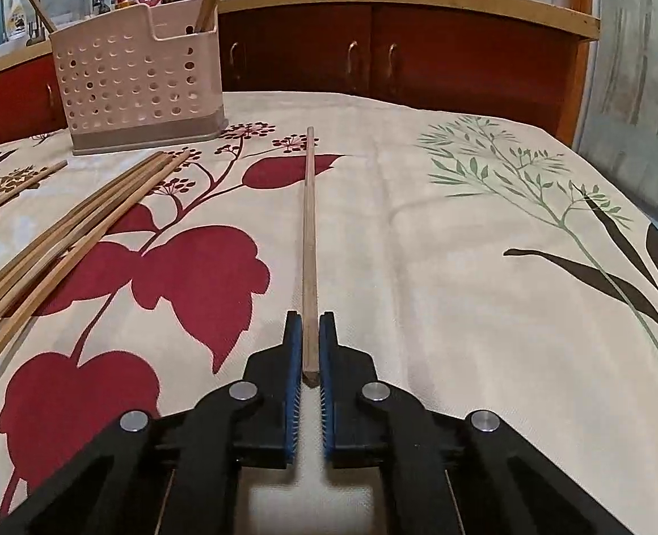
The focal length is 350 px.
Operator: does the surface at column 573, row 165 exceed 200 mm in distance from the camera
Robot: Yes.
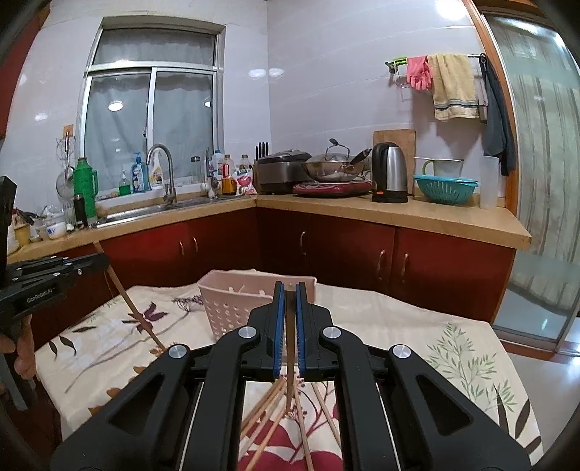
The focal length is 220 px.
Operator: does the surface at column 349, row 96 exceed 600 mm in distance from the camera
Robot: Yes.
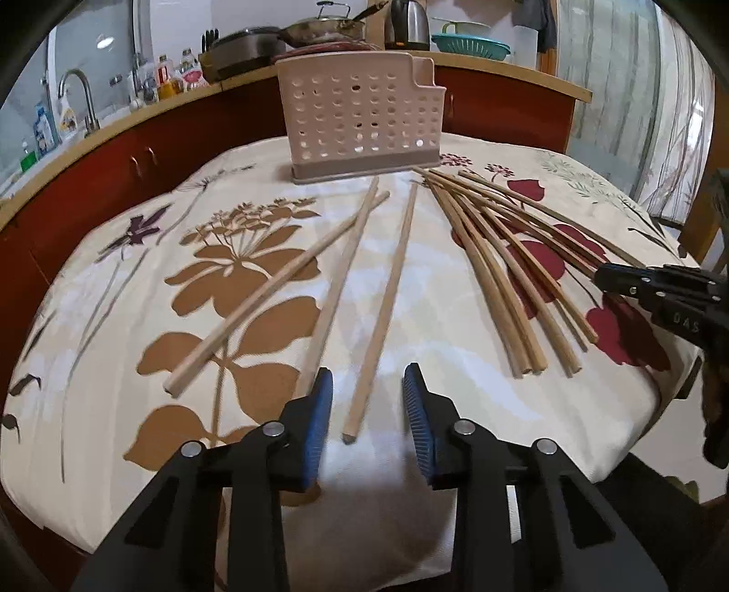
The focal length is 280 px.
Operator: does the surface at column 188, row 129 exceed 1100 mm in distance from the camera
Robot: No.
